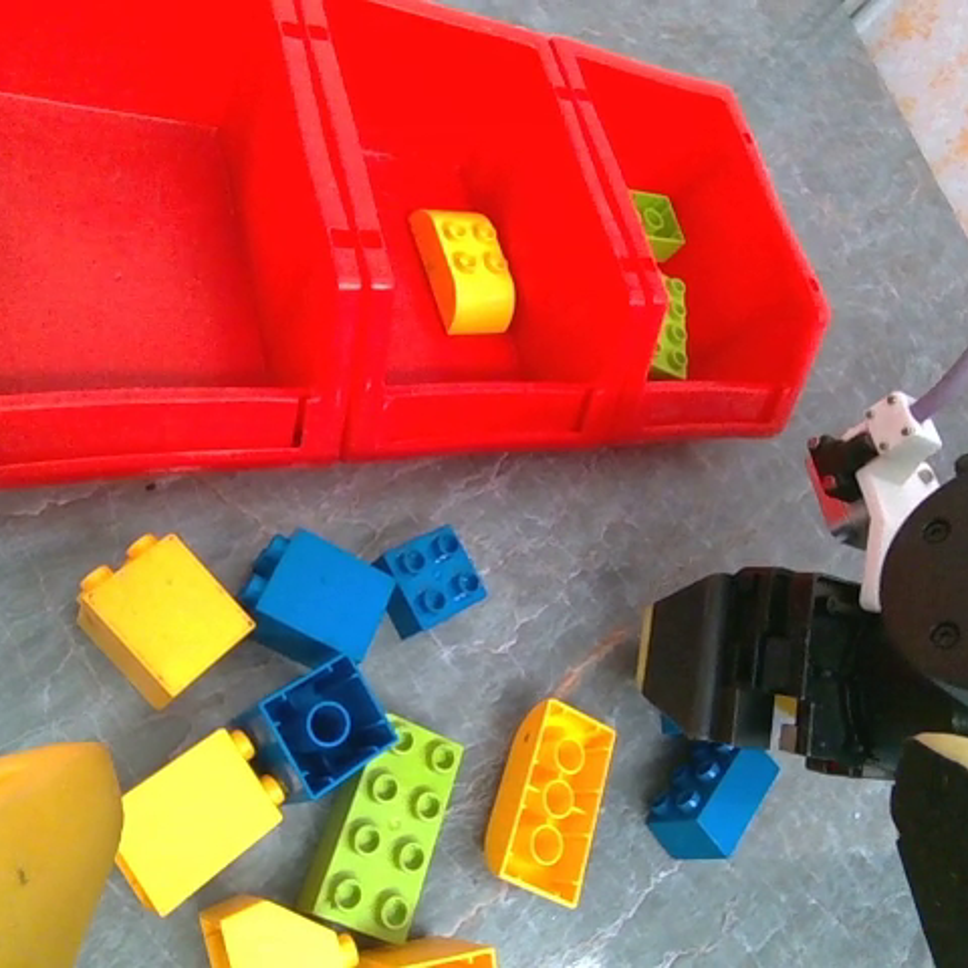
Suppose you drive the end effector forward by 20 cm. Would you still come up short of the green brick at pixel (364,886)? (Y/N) N
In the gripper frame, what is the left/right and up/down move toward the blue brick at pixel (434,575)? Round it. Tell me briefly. It's 2 cm left and 9 cm down.
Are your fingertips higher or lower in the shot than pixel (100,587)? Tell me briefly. The fingertips are lower in the shot.
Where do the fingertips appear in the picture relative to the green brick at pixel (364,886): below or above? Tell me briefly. In the picture, the fingertips are above the green brick at pixel (364,886).
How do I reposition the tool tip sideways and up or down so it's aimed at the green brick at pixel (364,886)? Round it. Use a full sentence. Move 4 cm left and 14 cm down to align with the green brick at pixel (364,886).
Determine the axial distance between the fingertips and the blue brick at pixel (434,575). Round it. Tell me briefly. 18 cm more.
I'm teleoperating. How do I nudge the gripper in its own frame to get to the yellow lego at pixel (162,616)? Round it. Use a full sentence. Move the gripper 10 cm left, 6 cm down and 12 cm forward.
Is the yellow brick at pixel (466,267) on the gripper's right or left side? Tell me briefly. Left, that's it.
